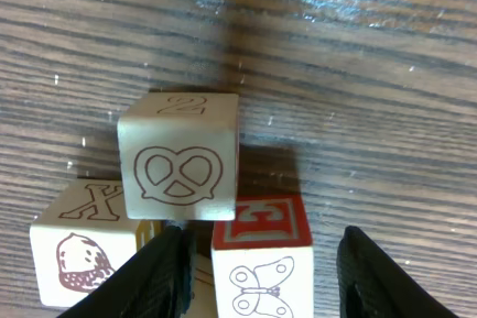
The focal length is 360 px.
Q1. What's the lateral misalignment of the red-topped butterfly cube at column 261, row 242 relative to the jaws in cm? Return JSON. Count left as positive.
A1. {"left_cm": -0.3}

